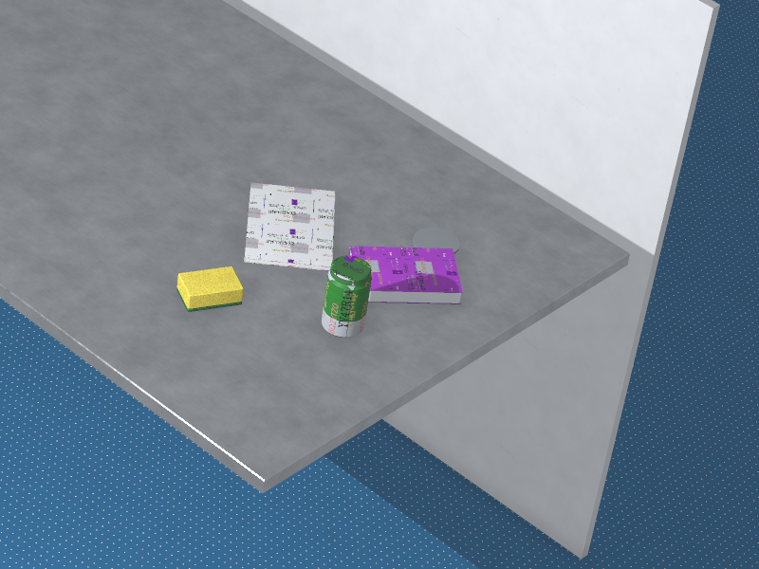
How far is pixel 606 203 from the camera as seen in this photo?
4749 millimetres

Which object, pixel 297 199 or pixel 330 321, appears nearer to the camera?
pixel 330 321

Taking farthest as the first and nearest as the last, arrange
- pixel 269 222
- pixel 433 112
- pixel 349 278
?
pixel 433 112 → pixel 269 222 → pixel 349 278

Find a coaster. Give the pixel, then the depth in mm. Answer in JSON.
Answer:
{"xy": [435, 239], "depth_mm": 4611}

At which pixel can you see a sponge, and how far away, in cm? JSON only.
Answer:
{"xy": [210, 288], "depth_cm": 436.5}

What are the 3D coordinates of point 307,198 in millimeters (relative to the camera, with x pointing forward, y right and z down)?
(4653, -131, -157)

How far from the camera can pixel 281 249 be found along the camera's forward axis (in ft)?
14.835

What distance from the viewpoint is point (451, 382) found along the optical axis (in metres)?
5.263

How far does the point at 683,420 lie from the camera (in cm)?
558.9

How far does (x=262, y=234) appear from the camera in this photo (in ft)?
14.928

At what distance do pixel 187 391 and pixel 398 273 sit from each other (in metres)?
0.488

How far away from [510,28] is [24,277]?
1039 mm

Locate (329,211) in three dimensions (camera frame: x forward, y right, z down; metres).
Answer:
(4.629, -0.091, -0.132)

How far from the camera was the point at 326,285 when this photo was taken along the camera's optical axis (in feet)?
14.198

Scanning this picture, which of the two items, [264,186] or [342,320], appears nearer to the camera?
[342,320]

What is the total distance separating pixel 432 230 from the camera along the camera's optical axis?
15.192 feet

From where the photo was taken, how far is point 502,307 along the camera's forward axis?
4.484 metres

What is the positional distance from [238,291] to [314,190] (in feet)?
1.222

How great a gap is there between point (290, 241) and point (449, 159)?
17.02 inches
